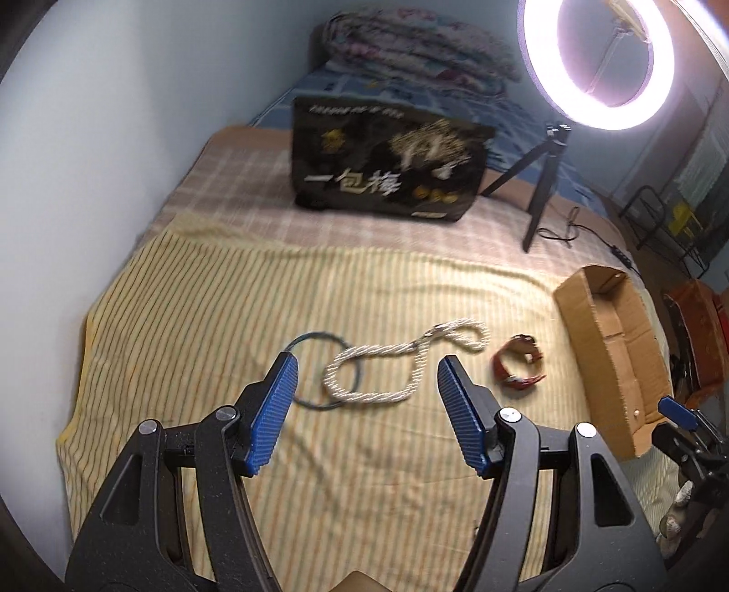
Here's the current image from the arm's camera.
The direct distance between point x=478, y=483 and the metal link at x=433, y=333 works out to one hundred fifty-seven millimetres.
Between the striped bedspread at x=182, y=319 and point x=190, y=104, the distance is three hundred twenty-eight millimetres.
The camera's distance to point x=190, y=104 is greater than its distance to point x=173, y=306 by sixty-two millimetres.
